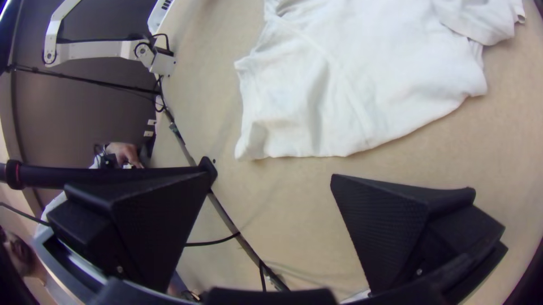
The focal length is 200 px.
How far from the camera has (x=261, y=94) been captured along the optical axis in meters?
0.256

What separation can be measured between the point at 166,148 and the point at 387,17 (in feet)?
1.674

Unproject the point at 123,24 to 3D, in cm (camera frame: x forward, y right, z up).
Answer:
(114.4, -130.8, 92.8)

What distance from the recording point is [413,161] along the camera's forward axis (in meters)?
0.144

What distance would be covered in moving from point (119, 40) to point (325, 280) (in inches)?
24.93

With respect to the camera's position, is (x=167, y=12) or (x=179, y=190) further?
(x=167, y=12)

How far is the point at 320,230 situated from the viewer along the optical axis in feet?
0.635

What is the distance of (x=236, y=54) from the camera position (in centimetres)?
29.5

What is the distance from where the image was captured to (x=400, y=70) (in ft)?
0.507

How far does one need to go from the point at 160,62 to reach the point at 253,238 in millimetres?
458

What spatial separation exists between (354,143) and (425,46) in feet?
0.428

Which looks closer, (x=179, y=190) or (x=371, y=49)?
(x=179, y=190)

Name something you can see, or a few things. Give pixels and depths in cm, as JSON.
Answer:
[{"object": "sleeve", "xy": [283, 127], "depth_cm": 21.3}]

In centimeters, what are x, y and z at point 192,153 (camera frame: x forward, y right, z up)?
(35.3, -15.5, -4.6)

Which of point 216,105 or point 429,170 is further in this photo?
point 216,105

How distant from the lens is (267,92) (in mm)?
251

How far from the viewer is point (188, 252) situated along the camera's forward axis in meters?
0.367

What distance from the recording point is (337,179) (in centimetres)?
9.8
